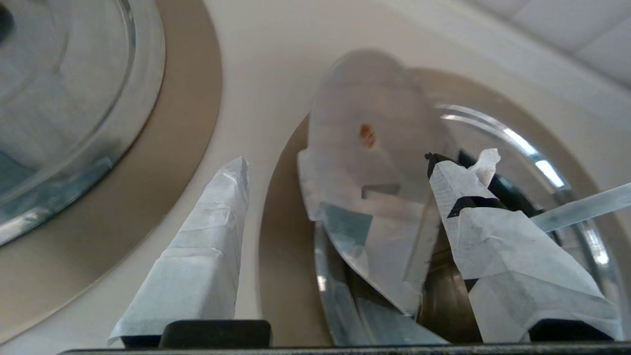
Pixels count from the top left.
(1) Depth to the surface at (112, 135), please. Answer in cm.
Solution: 17
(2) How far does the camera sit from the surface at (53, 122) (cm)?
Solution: 16
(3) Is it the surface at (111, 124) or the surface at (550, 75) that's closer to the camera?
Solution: surface at (111, 124)
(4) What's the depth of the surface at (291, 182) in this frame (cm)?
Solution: 18
